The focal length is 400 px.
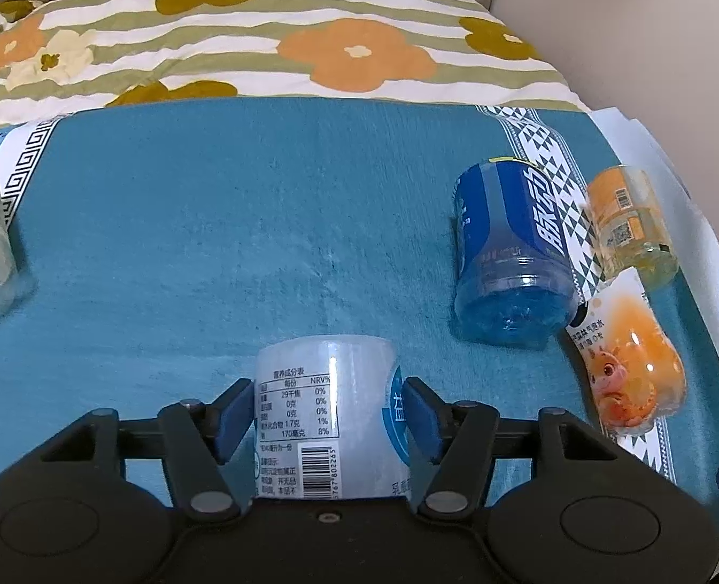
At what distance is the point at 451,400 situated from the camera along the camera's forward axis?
199mm

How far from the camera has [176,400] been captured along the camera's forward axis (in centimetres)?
17.7

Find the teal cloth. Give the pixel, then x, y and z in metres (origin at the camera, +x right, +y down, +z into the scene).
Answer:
[230,225], at (-0.077, -0.040, 0.228)

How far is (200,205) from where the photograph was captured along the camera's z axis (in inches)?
9.09

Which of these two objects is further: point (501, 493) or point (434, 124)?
point (434, 124)

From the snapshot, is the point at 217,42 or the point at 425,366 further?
the point at 217,42

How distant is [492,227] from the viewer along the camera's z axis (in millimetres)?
188

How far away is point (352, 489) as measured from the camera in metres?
0.11

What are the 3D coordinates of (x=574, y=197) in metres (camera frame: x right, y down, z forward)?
(0.179, -0.077, 0.290)

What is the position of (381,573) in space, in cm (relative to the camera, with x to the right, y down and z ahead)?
(0.4, 3.9, 4.6)

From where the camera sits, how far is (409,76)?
24.85 inches

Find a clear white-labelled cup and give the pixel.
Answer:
(324, 415)

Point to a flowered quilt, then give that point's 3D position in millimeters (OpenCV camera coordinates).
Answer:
[230,33], at (-243, -509, 632)

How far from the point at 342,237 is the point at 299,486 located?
15.2 centimetres

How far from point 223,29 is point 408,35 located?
1.239ft

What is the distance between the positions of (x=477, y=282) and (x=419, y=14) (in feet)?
2.91

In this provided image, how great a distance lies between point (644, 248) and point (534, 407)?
12.7 centimetres

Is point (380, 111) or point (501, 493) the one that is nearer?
point (501, 493)

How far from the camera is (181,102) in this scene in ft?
0.91

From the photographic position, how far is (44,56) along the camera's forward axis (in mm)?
581
